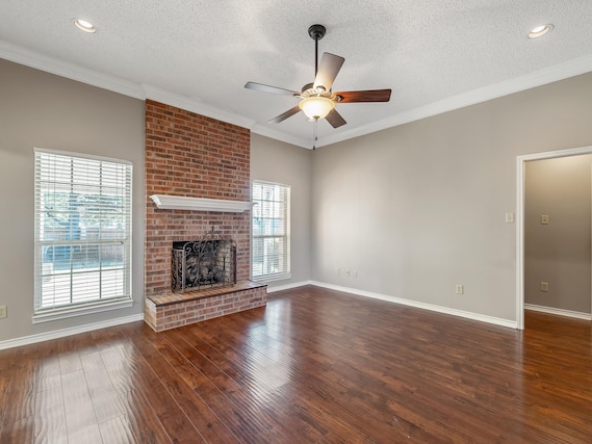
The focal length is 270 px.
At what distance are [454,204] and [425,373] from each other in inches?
98.2

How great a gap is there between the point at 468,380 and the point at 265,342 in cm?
195

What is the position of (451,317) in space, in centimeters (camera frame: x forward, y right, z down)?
(373, 218, 134)

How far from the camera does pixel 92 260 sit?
134 inches

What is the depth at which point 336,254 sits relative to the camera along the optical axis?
545cm

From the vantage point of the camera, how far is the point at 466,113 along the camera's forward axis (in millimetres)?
3728

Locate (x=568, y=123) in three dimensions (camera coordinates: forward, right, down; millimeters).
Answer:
(2993, 3123, -1131)

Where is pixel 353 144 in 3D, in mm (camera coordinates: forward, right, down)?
(5152, 1109, -1499)

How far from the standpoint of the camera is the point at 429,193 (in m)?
4.12

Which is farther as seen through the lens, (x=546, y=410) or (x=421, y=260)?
(x=421, y=260)

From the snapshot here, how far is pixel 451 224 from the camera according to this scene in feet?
12.8

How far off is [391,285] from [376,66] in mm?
3321

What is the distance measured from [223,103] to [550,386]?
4.87 m

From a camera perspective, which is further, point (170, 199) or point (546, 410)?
point (170, 199)

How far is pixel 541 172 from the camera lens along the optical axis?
4.03m

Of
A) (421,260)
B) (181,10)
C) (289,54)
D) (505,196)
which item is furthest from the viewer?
(421,260)

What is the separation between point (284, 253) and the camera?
18.2 feet

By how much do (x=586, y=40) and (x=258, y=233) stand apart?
191 inches

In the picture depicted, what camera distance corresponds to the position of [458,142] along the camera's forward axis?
3820 mm

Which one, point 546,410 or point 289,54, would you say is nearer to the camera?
point 546,410

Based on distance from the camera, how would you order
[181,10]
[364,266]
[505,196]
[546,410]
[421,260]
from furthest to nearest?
[364,266] → [421,260] → [505,196] → [181,10] → [546,410]

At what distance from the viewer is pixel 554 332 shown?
3.18m

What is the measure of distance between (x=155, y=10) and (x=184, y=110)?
178 cm
